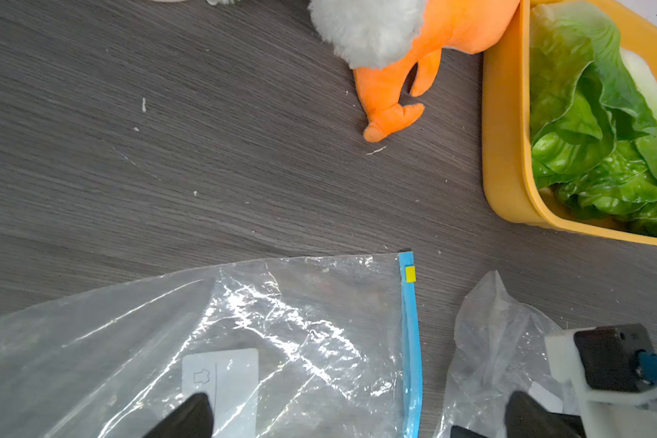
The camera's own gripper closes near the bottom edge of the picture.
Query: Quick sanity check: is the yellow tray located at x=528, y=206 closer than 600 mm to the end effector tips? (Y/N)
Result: Y.
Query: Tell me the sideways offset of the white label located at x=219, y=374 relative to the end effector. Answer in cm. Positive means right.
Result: -10
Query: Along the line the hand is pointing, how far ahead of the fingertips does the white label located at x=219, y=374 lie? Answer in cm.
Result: 9
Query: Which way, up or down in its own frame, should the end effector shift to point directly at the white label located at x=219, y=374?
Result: down
